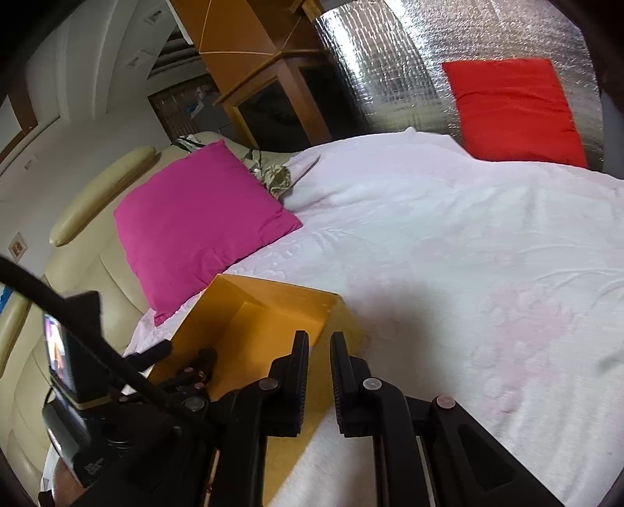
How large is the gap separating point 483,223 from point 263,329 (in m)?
0.32

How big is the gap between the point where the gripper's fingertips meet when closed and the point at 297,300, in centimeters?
10.3

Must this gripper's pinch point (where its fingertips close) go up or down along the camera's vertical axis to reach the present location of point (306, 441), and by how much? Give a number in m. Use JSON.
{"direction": "down", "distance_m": 0.100}

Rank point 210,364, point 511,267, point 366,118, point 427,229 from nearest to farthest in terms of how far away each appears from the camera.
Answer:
point 511,267, point 210,364, point 427,229, point 366,118

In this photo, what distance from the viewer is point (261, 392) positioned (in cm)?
7.3

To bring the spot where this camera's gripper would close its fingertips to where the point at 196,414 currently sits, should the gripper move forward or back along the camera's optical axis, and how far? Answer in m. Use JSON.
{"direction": "back", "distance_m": 0.070}

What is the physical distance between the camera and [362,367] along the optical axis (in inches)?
3.65

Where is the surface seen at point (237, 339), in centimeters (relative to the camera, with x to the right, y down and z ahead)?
(-9.9, 8.2, 28.6)

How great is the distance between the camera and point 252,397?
0.230 ft

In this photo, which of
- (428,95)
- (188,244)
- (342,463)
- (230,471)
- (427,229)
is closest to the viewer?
(230,471)

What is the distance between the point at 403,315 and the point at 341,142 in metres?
0.54

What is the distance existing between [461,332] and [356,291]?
0.13m

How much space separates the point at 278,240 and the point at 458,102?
67.6 centimetres

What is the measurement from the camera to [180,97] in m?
3.01

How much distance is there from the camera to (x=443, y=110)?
0.61 m

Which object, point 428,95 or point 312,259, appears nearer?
point 312,259

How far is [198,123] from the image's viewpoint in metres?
3.37

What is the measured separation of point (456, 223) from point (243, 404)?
0.33m

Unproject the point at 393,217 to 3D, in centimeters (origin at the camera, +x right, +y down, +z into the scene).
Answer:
(12.6, -9.3, 36.4)

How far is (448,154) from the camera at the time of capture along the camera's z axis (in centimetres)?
38.8

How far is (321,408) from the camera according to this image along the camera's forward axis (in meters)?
0.17

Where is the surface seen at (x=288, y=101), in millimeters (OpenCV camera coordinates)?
(-98, -622, 691)

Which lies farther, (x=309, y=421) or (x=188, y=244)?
(x=188, y=244)

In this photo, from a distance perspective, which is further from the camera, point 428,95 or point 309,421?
point 428,95

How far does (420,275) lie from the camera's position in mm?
249

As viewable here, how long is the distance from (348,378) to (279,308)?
204 mm

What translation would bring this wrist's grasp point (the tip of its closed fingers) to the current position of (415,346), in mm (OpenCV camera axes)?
(88, 27, 65)
